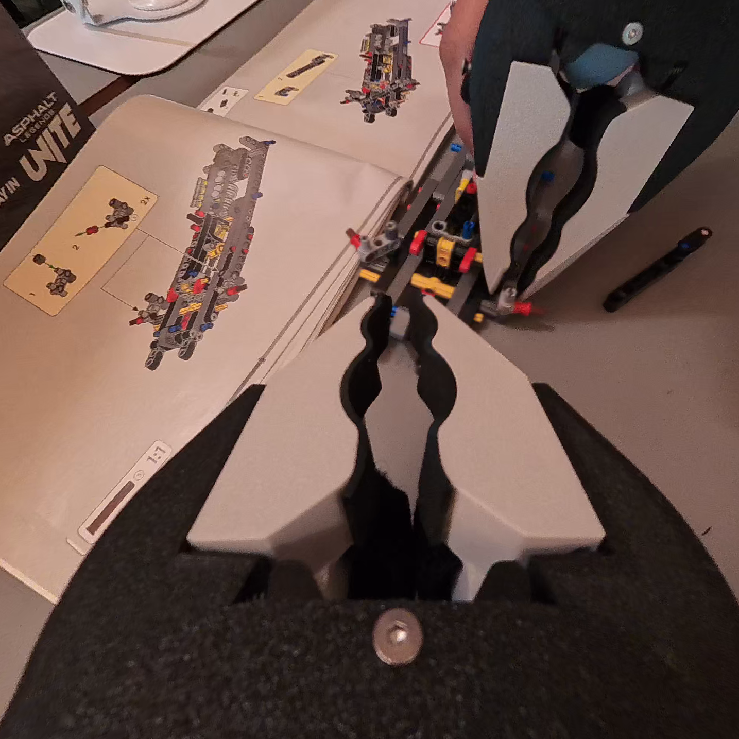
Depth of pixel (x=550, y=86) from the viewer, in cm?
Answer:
13.3 centimeters.
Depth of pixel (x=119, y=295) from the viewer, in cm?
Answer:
24.7 centimeters.
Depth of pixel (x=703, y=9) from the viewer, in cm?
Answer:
10.9 centimeters.
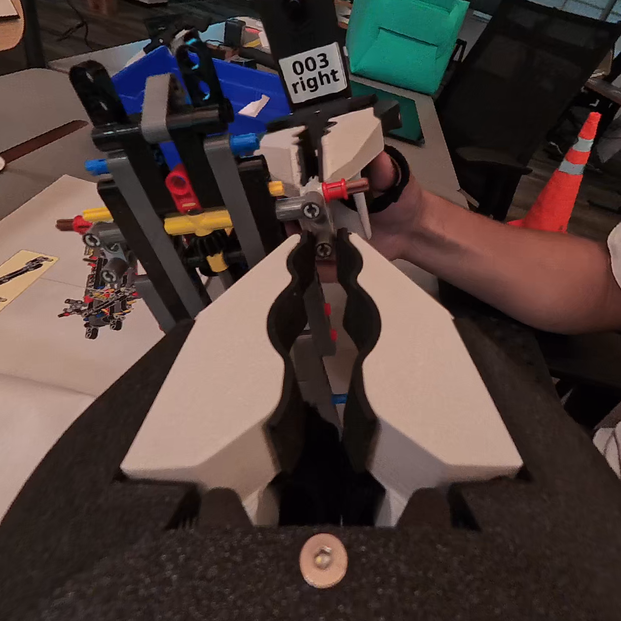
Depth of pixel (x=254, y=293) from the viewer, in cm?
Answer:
10.5 centimeters.
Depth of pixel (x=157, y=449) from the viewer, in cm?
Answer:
7.0 centimeters.
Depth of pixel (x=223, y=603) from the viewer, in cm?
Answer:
4.9 centimeters.
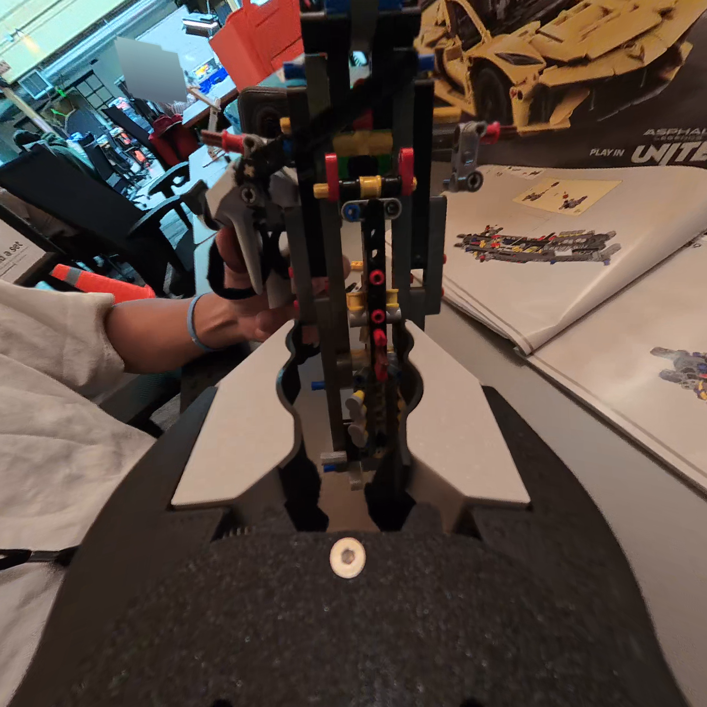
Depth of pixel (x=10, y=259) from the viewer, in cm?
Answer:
55.8 centimeters.
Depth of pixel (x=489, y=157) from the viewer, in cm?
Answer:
39.8 centimeters.
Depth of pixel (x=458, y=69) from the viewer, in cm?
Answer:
35.2 centimeters.
